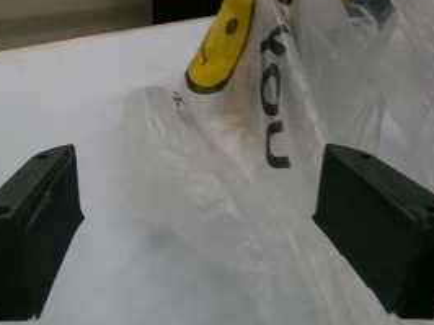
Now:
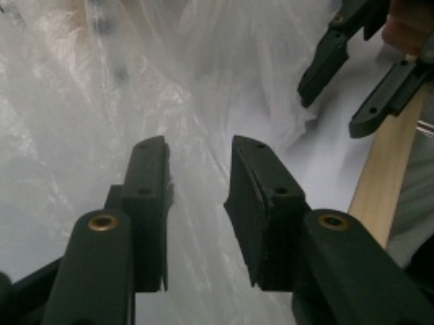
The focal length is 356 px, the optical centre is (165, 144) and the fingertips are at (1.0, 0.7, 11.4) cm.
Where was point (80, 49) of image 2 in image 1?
[244, 144]
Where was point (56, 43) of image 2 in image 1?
[225, 139]
